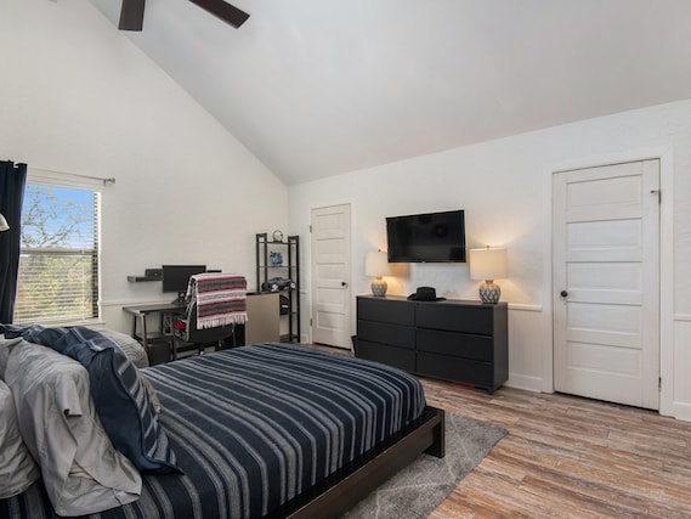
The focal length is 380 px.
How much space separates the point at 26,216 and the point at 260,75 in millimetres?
2691

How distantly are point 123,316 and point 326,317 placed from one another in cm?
258

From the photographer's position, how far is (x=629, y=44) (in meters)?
2.73

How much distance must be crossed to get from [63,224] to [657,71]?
532cm

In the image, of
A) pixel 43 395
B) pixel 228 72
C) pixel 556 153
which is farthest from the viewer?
pixel 228 72

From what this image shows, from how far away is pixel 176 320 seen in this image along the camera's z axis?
4.15m

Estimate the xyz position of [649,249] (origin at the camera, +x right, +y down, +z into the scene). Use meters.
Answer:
(2.46, -0.08, 3.14)

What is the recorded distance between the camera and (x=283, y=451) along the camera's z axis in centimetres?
147

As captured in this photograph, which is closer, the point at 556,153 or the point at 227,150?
the point at 556,153

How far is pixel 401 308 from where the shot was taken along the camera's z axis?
4082mm

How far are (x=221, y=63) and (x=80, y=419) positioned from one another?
399cm

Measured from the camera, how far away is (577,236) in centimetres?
347

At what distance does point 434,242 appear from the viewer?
4159mm

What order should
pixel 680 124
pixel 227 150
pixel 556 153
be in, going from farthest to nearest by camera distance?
1. pixel 227 150
2. pixel 556 153
3. pixel 680 124

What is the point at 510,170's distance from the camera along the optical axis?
3.83 m

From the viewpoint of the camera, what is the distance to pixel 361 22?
10.5ft

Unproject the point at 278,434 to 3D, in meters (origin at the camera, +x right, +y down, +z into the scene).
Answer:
(-0.27, 0.70, 1.53)

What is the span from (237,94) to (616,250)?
4205 mm

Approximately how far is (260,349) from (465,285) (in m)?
2.33

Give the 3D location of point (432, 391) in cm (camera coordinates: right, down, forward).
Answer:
(82, 125, 362)

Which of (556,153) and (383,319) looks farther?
(383,319)

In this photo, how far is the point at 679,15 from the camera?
2.50 meters
